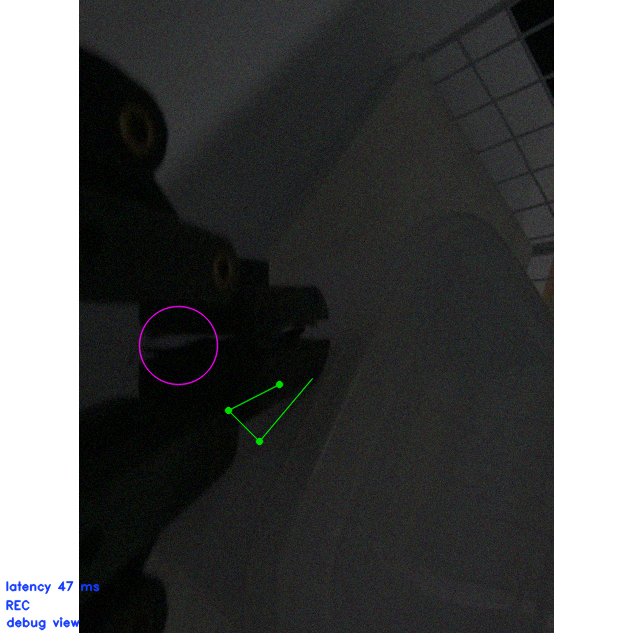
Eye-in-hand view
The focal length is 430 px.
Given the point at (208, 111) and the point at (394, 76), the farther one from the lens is the point at (394, 76).
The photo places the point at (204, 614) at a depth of 12.5 cm.
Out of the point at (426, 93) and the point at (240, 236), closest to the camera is the point at (240, 236).
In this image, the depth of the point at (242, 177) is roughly 16.7 cm.
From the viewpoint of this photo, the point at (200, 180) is 15.7 cm away.
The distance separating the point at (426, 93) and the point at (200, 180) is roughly 13.8 cm.
